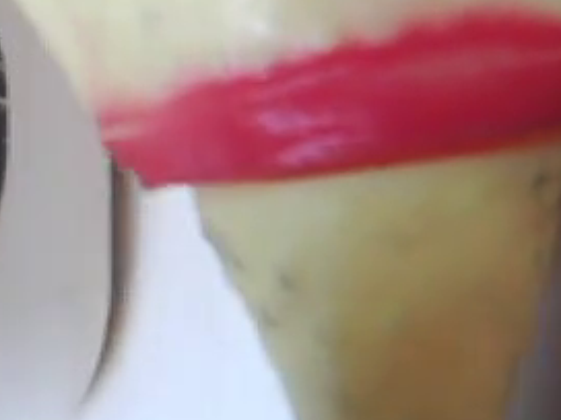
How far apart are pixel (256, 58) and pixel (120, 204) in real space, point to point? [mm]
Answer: 118
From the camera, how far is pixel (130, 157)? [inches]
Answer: 3.3
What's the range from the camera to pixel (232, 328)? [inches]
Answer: 6.7
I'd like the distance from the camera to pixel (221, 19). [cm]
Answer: 7.4
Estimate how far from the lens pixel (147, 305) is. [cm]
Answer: 18.7
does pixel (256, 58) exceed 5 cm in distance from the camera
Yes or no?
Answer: yes
